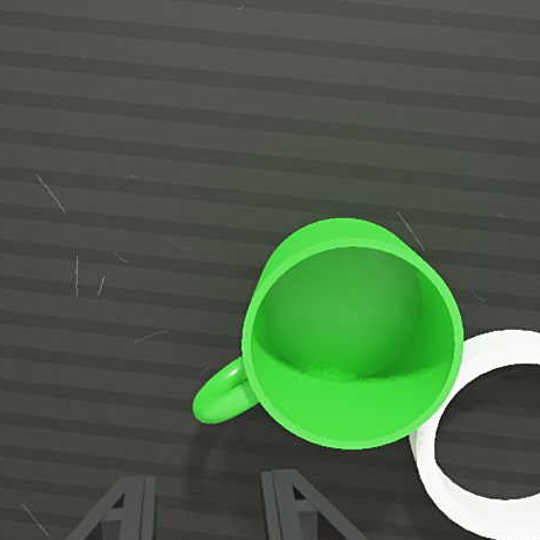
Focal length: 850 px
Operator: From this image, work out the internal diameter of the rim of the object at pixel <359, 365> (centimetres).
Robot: 7.6
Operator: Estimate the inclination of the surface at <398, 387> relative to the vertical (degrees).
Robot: 3
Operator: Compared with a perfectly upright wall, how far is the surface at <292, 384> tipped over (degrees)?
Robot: 3
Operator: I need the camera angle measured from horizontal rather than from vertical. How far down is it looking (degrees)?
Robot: 78
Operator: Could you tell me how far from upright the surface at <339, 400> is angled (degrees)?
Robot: 3
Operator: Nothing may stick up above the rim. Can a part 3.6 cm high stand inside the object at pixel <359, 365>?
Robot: yes
